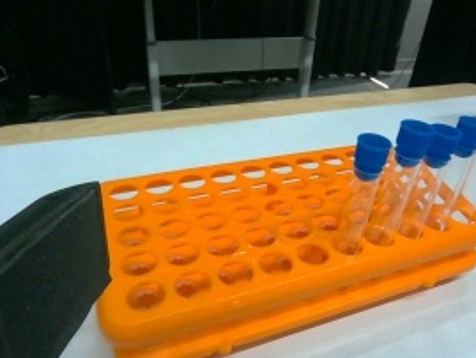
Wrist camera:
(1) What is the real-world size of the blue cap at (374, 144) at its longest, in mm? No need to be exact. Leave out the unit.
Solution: 22
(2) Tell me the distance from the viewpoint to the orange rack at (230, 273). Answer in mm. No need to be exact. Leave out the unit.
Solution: 202
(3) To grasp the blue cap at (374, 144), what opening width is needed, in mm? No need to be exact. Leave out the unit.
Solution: 14
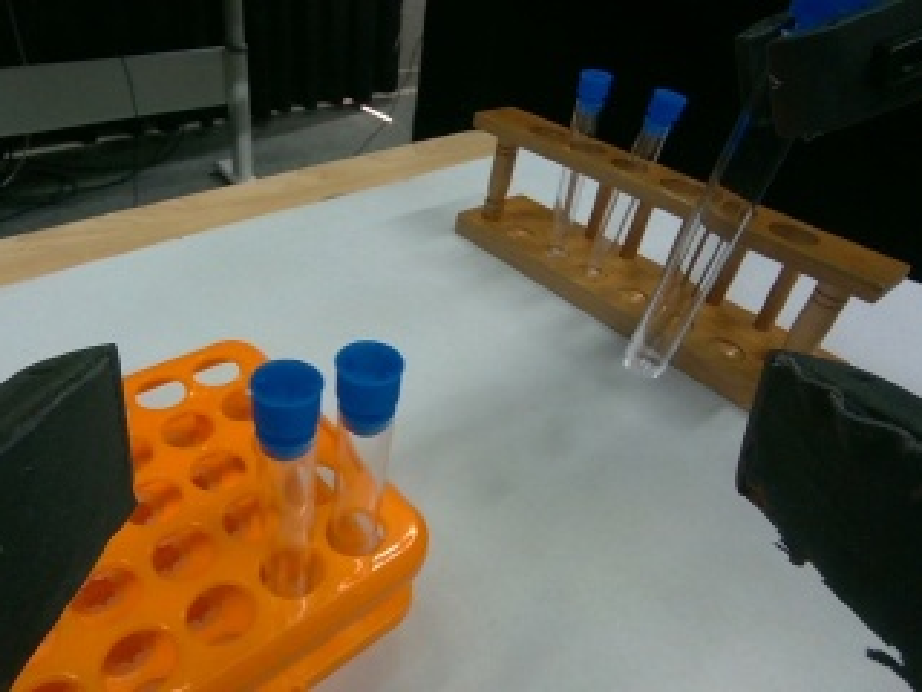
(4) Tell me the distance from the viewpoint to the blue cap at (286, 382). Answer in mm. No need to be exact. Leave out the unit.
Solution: 139
